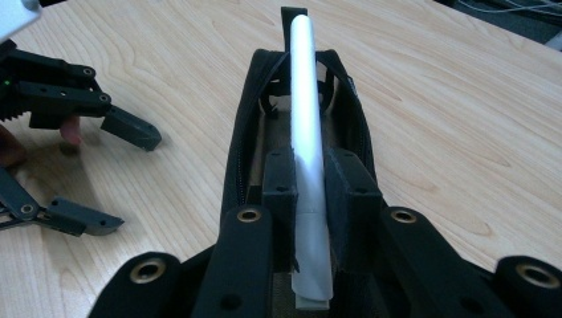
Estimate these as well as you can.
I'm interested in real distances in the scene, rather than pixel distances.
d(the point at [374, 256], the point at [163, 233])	0.155 m.
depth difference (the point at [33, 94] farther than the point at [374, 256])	0.097 m.
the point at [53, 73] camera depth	0.190 m.
